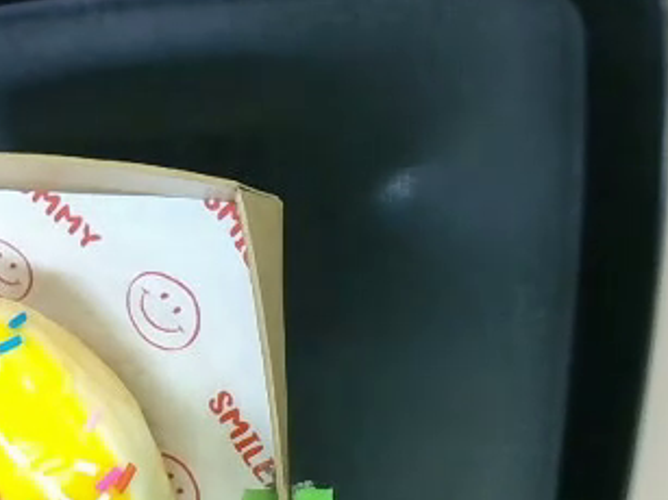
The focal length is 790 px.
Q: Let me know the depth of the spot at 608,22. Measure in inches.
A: approximately 8.9 inches
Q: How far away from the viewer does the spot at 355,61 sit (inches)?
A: approximately 9.3 inches
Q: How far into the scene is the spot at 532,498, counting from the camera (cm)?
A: approximately 27.6 centimeters
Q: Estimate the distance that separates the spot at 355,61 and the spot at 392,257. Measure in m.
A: approximately 0.062 meters
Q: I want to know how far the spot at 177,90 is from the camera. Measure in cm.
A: approximately 23.6 centimeters
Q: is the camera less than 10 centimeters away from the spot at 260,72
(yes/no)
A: no
